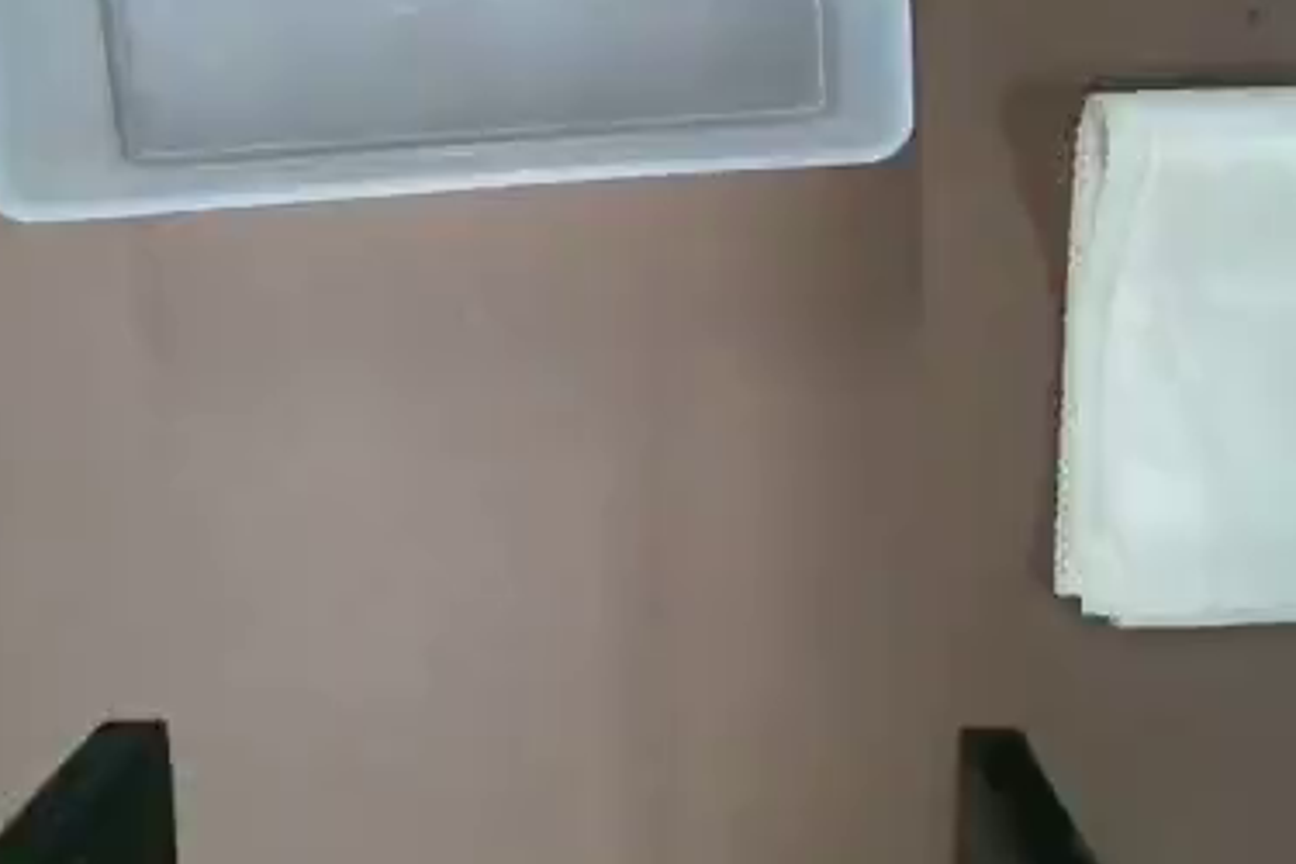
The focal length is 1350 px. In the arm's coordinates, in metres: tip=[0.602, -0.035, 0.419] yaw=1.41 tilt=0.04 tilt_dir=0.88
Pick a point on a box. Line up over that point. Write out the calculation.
Box: pixel (399, 174)
Where the gripper would land: (611, 290)
Gap right in the picture ≈ -0.074 m
Gap up in the picture ≈ 0.053 m
Picture right, in the arm's axes = (cos(yaw), sin(yaw)) = (cos(1.41), sin(1.41)) = (0.160, 0.987)
Picture up, in the arm's axes = (-sin(yaw), cos(yaw)) = (-0.987, 0.160)
Move = gap right * picture right + gap up * picture up = -0.074 * (0.160, 0.987) + 0.053 * (-0.987, 0.160) = (-0.064, -0.065) m
Goal = tip + move = (0.602, -0.035) + (-0.064, -0.065) = (0.538, -0.100) m
Distance to move = sqrt((-0.064)^2 + (-0.065)^2) = 0.091 m
Already lined up (within 0.02 m)? 0.091 >= 0.02, so no
